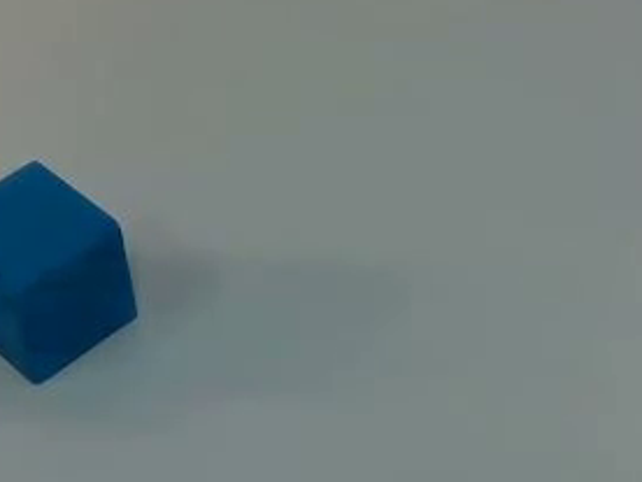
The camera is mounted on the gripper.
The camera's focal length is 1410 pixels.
Q: Let me know the depth of the spot at pixel x=640, y=408. Report lengths in m.
A: 0.491 meters
Q: i need the depth for the spot at pixel x=408, y=301
Report lengths in m.
A: 0.533 meters
Q: How far does the camera sit from the spot at pixel x=347, y=376? Report lengths in m.
A: 0.506 meters
Q: How far does the camera sit from the spot at pixel x=498, y=457? Report lengths in m.
A: 0.477 meters
Q: Who's closer to the camera, the spot at pixel x=510, y=464 or the spot at pixel x=468, y=189?
A: the spot at pixel x=510, y=464
Q: Estimate the camera's range to the spot at pixel x=5, y=394. Report lengths in m.
A: 0.505 meters
